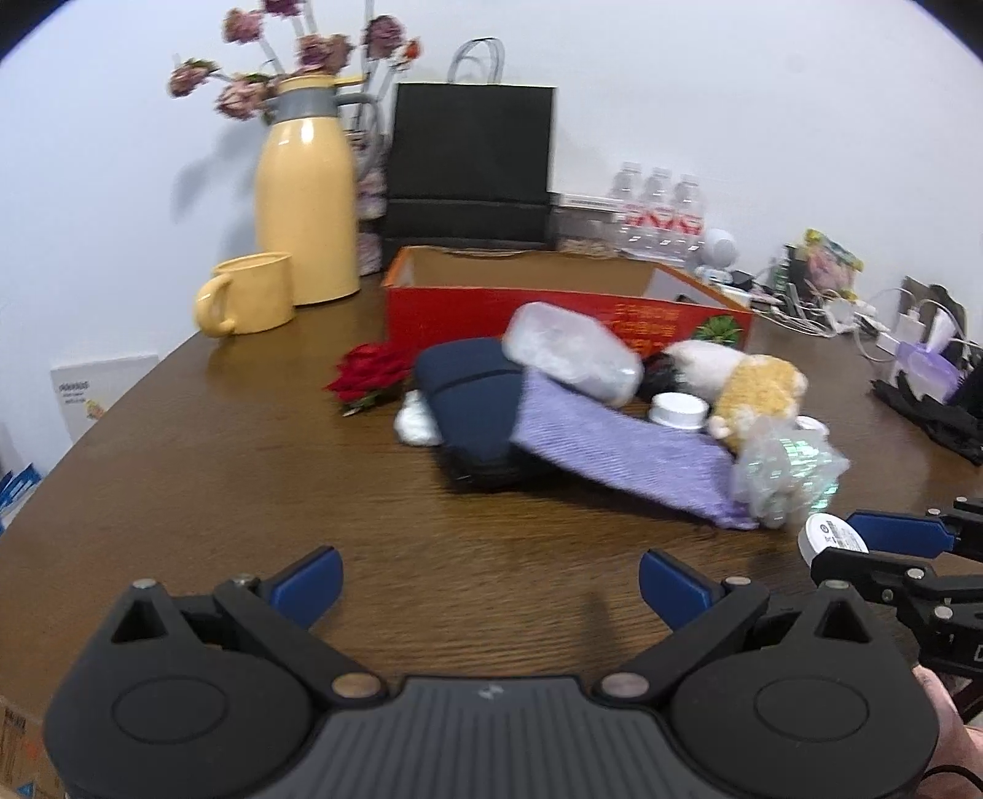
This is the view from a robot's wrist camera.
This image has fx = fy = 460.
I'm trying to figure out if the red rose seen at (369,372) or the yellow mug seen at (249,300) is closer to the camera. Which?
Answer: the red rose
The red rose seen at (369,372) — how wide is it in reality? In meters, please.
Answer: roughly 0.055 m
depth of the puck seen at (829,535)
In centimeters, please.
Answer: roughly 15.7 cm
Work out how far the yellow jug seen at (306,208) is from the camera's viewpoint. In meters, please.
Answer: roughly 0.472 m
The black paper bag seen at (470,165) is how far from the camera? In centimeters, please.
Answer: roughly 60.6 cm
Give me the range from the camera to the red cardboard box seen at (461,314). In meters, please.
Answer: roughly 0.339 m
